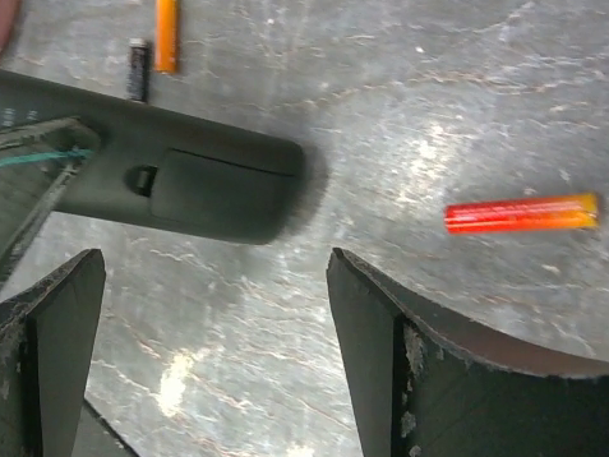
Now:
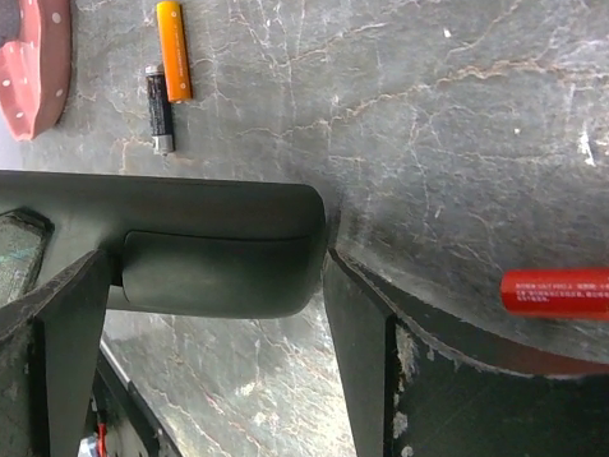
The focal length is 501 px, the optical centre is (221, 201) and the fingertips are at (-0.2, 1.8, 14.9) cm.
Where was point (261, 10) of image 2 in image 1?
[264, 10]
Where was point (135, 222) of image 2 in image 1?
[175, 144]
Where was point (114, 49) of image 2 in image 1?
[82, 19]
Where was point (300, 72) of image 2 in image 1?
[295, 62]
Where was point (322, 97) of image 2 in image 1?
[312, 83]
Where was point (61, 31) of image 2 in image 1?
out of view
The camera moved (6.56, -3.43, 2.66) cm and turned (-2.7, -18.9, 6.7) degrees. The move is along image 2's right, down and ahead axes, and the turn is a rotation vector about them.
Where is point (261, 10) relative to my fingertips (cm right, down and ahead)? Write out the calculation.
Match in image 1: (264, 10)
Lens distortion: small
Without the rotation = (264, 10) rotated by (2.7, 18.9, -6.7) degrees = (417, -49)
Shift in x = 417 − 261 = 156 px
Pixels from centre = 417 − 221 = 196 px
Depth = (focal length × move right − pixels from centre × move ahead) ÷ shift = (501 × 6.56 − 196 × 2.66) ÷ 156 = (3286.56 − 521.36) ÷ 156 = 2765.2 ÷ 156 = 17.7 cm
Right of the camera = (x − centre x) × depth ÷ focal length = (261 − 221) × 17.7 ÷ 501 = 1.4 cm
Down from the camera = (y − centre y) × depth ÷ focal length = (10 − 201) × 17.7 ÷ 501 = -6.7 cm
From the fingertips = (right, down, depth) − fingertips = (1.4, -6.7, 17.7) − (-0.2, 1.8, 14.9) = (1.6, -8.5, 2.8) cm
Between the fingers? no
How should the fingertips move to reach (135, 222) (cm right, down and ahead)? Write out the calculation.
Match in image 1: (175, 144)
Lens distortion: small
Without the rotation = (175, 144) rotated by (2.7, 18.9, -6.7) degrees = (334, 114)
Shift in x = 334 − 135 = 199 px
Pixels from centre = 334 − 221 = 113 px
Depth = (focal length × move right − pixels from centre × move ahead) ÷ shift = (501 × 6.56 − 113 × 2.66) ÷ 199 = (3286.56 − 300.58) ÷ 199 = 2985.98 ÷ 199 = 15.0 cm
Right of the camera = (x − centre x) × depth ÷ focal length = (135 − 221) × 15.0 ÷ 501 = -2.6 cm
Down from the camera = (y − centre y) × depth ÷ focal length = (222 − 201) × 15.0 ÷ 501 = 0.6 cm
From the fingertips = (right, down, depth) − fingertips = (-2.6, 0.6, 15.0) − (-0.2, 1.8, 14.9) = (-2.4, -1.2, 0.1) cm
Between the fingers? maybe
